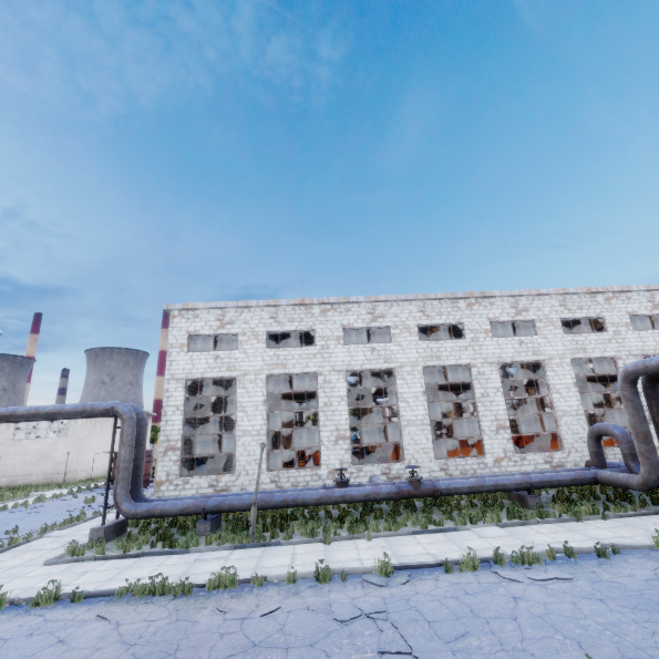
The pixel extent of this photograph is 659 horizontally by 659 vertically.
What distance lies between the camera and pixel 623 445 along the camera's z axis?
14.6m

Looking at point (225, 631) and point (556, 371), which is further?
point (556, 371)

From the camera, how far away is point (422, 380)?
66.7 ft

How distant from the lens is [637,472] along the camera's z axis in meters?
14.0

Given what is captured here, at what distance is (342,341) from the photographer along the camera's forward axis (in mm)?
20873

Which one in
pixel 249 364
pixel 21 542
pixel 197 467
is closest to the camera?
pixel 21 542

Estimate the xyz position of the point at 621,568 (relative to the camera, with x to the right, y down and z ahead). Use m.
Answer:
(6.95, 5.69, 8.32)

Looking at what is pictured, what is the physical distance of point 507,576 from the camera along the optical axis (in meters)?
8.20

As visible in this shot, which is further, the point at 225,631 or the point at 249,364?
the point at 249,364

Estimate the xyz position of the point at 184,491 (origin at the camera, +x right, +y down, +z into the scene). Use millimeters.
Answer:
(-7403, 8300, 18435)

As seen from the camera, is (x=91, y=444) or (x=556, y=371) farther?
(x=91, y=444)

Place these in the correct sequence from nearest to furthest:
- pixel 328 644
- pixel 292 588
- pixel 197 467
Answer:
pixel 328 644 → pixel 292 588 → pixel 197 467

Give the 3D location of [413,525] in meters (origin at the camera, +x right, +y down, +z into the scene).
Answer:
(3.14, 7.29, 13.17)

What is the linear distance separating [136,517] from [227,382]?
61.3 feet

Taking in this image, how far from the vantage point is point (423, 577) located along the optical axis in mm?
8649

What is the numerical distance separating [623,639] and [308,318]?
1759cm

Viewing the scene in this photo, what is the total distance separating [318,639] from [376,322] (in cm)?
1630

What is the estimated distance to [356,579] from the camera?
881 cm

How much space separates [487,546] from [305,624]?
6.33m

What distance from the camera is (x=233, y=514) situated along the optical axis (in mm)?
17042

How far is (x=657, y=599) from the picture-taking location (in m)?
6.82

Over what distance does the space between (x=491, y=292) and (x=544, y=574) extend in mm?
16442

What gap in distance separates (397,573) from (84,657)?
6.49m
